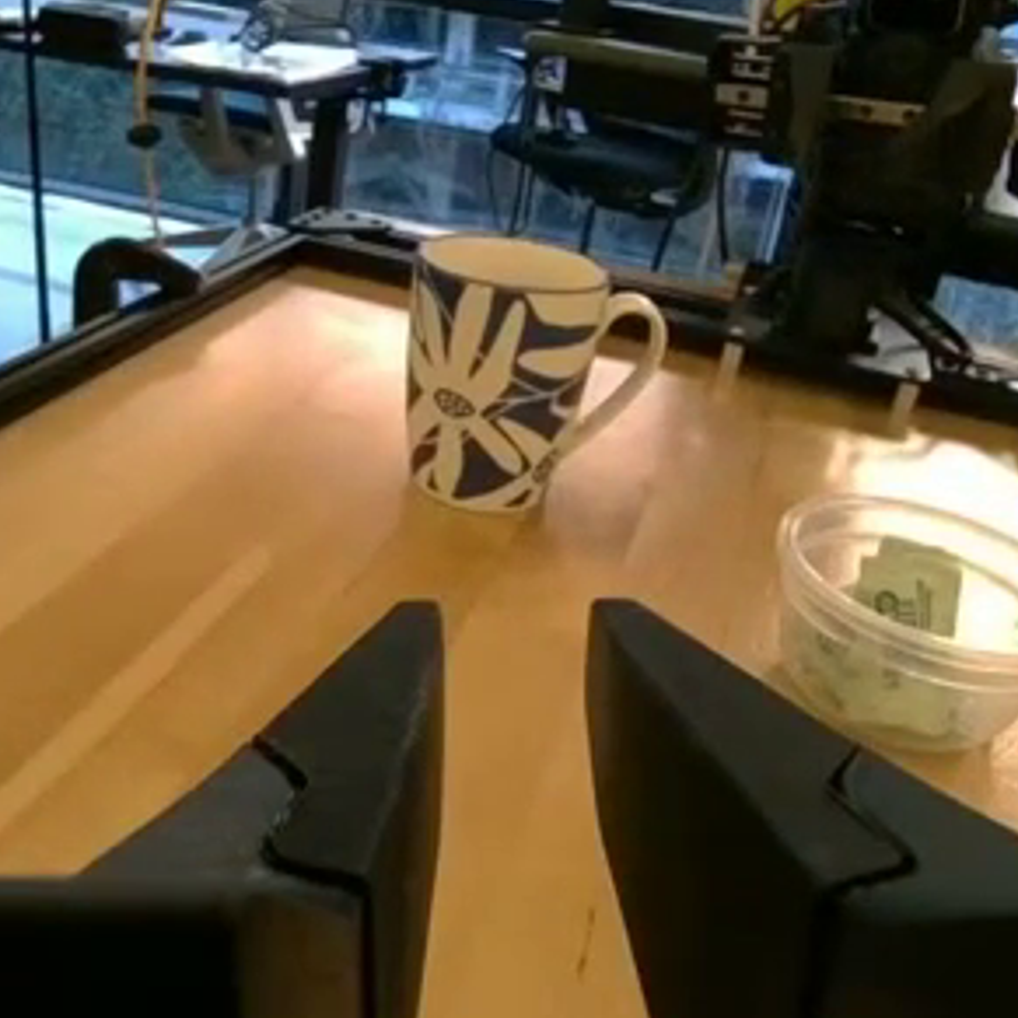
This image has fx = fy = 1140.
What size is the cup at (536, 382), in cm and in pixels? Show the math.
True size ≈ 11.9 cm
Edge pixels: (530, 505), (543, 246)
Apparent size = √((543 - 530)² + (505 - 246)²) = 259 px
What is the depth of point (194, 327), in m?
0.691
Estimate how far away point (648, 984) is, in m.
0.086
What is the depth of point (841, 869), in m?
0.059
